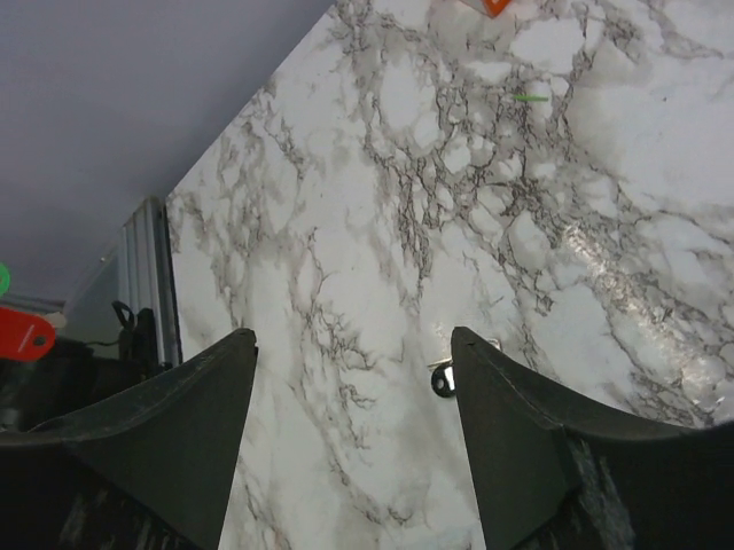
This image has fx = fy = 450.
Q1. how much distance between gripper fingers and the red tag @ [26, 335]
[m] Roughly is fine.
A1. Approximately 0.41 metres.

